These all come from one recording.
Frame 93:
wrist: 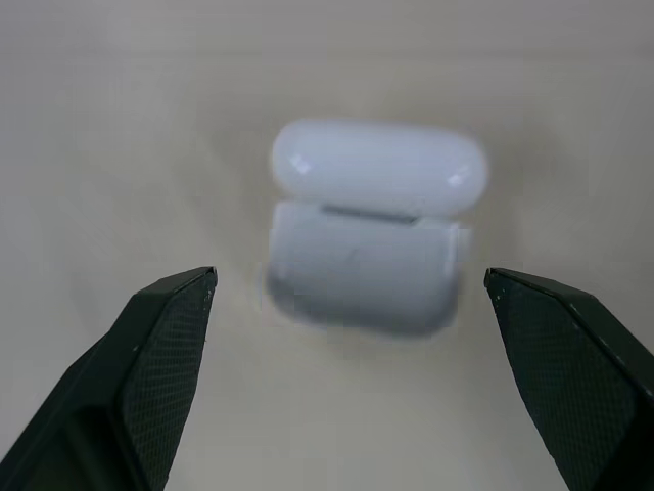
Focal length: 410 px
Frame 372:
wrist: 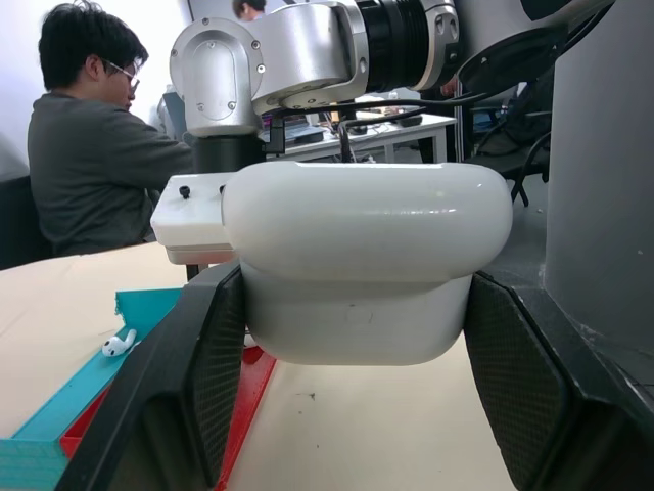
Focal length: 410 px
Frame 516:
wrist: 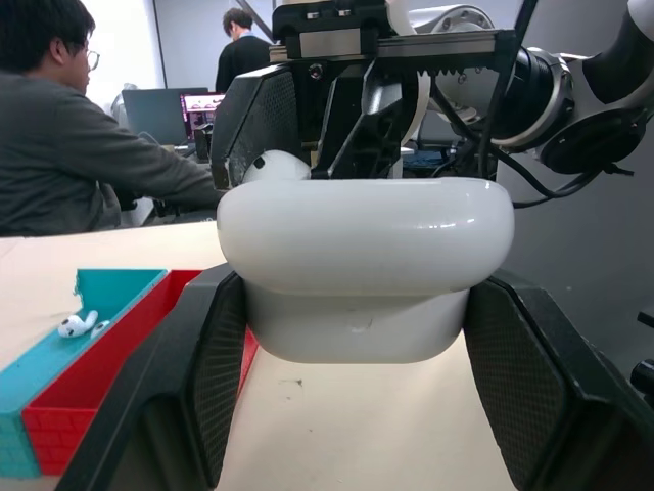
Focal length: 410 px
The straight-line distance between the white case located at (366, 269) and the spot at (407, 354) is 3 centimeters.
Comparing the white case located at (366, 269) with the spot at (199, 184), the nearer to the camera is the white case located at (366, 269).
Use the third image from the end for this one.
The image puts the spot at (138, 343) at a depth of 6 centimeters.
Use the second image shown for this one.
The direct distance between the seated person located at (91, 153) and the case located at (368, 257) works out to 99 centimeters.
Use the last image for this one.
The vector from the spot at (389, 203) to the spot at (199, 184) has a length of 97 centimeters.
